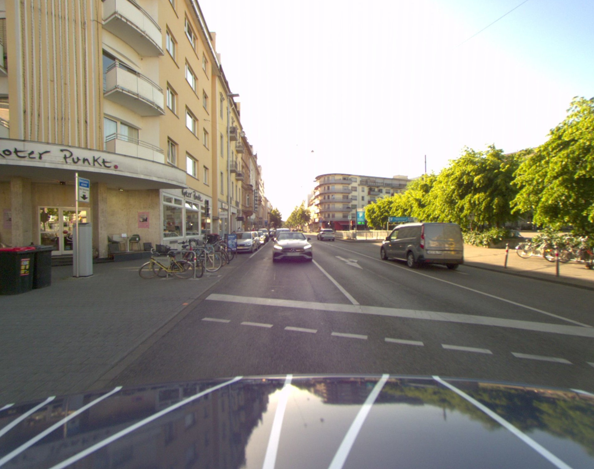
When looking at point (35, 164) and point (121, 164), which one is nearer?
point (35, 164)

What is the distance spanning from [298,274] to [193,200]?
41.4 ft

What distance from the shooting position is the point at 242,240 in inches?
734

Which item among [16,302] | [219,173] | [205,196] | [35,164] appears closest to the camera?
[16,302]

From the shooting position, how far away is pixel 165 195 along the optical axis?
50.9 ft

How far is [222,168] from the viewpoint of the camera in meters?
30.1

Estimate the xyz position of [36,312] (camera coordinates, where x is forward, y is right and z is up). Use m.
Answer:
(5.45, -5.12, -1.53)

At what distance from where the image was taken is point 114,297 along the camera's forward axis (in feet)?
22.1

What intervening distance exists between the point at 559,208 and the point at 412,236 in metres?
7.49

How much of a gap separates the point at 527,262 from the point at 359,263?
7894 mm

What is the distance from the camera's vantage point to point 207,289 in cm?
766

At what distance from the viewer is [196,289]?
25.3 ft

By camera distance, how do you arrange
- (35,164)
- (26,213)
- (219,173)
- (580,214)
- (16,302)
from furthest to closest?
(219,173) → (580,214) → (26,213) → (35,164) → (16,302)

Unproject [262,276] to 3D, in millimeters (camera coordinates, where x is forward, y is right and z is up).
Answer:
(9824, -1203, -1452)

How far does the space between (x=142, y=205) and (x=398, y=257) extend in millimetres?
12861

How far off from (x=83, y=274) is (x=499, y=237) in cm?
2320

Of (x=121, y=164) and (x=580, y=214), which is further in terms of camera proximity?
(x=580, y=214)

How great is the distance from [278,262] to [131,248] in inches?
316

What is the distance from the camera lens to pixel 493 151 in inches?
847

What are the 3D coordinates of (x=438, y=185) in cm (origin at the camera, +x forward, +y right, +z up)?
(2936, 1433, 496)

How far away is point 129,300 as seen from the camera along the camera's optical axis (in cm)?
653

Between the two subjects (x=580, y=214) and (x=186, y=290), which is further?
(x=580, y=214)

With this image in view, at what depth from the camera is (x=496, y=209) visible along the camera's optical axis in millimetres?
19473
